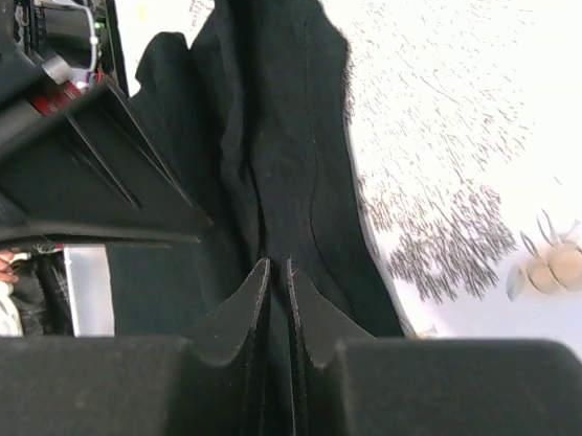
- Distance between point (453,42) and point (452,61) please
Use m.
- Somewhere around 0.006 metres.
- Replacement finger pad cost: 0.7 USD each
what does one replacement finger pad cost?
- 0.7 USD
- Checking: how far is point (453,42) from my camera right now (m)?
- It's roughly 0.131 metres from the lens.
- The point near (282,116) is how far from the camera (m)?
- 0.194 metres.
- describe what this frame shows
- Dark gripper parts in the foreground over a dark, fabric-like item lying next to a bright white surface with a grey speckled pattern, with some clutter at the upper left.
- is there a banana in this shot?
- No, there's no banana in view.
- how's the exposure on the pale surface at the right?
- Very bright, partly washed out
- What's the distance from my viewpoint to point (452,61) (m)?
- The depth is 0.132 metres.
